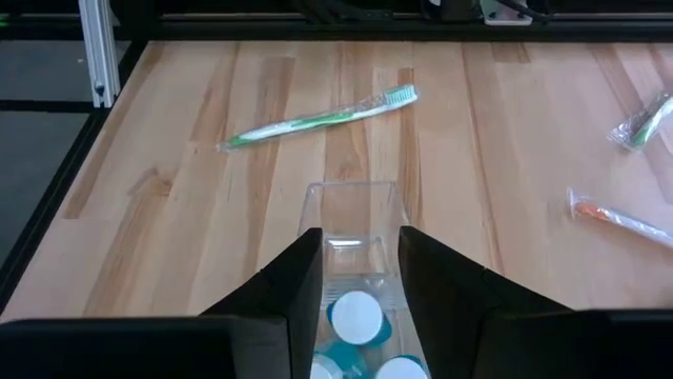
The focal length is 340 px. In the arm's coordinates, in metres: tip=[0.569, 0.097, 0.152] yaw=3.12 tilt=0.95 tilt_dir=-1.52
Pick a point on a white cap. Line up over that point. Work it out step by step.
White cap: at (355, 310)
Where the gripper would land: (369, 295)
Error right in the image ≈ -0.006 m
Error up in the image ≈ -0.006 m
Image right, in the arm's axes = (cos(yaw), sin(yaw)) = (cos(3.12), sin(3.12)) = (-1.000, 0.022)
Image up, in the arm's axes = (-sin(yaw), cos(yaw)) = (-0.022, -1.000)
Move = error right · image right + error up · image up = -0.006 · (-1.000, 0.022) + (-0.006) · (-0.022, -1.000) = (0.006, 0.006) m
Goal = tip + move = (0.569, 0.097) + (0.006, 0.006) = (0.575, 0.103) m
Distance to move = √(0.006² + 0.006²) = 0.008 m
Lined up before moving (within 0.02 m)? 0.008 < 0.02, so yes
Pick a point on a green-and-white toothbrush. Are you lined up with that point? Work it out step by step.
Green-and-white toothbrush: at (398, 96)
Where the gripper would land: (369, 295)
Error right in the image ≈ 0.037 m
Error up in the image ≈ 0.210 m
Image right, in the arm's axes = (cos(yaw), sin(yaw)) = (cos(3.12), sin(3.12)) = (-1.000, 0.022)
Image up, in the arm's axes = (-sin(yaw), cos(yaw)) = (-0.022, -1.000)
Move = error right · image right + error up · image up = 0.037 · (-1.000, 0.022) + 0.210 · (-0.022, -1.000) = (-0.042, -0.209) m
Goal = tip + move = (0.569, 0.097) + (-0.042, -0.209) = (0.527, -0.112) m
Distance to move = √((-0.042)² + (-0.209)²) = 0.213 m
Lined up (within 0.02 m)? 0.213 ≥ 0.02, so no
